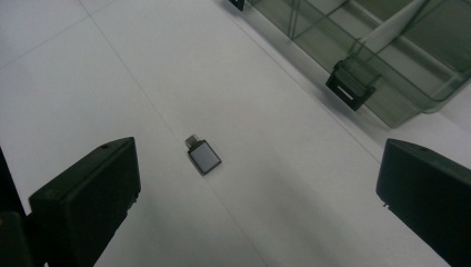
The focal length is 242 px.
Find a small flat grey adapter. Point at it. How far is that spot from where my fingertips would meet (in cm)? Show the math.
Where the fingertips would meet: pixel (254, 147), depth ≈ 11.2 cm
Small flat grey adapter: pixel (203, 156), depth ≈ 15.4 cm
Forward = object depth - fingertip depth = 15.4 - 11.2 = 4.2 cm
Right of the fingertips ≈ -2.9 cm
Down from the fingertips ≈ 0.8 cm
Total distance = √(forward² + right² + down²) = √(4.2² + (-2.9)² + 0.8²) = 5.2 cm
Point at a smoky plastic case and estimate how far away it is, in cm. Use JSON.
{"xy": [400, 83], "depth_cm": 12.2}
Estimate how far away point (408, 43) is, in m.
0.173
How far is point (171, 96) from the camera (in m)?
0.179
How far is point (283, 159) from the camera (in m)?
0.156
